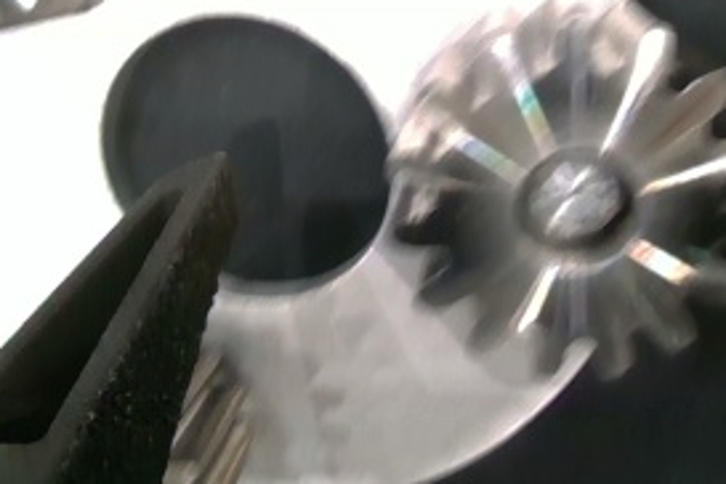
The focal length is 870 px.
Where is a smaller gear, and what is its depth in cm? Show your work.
Location: (565, 168)
Opposite edges: (578, 6), (578, 341)
Span in pixels = 341 - 6 = 335 px
True span: about 4.3 cm
Depth = focal length * true span / span in pixels = 870 * 4.3 / 335 = 11.2 cm
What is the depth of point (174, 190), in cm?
11.1
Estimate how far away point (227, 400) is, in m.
0.157
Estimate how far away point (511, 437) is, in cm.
17.0
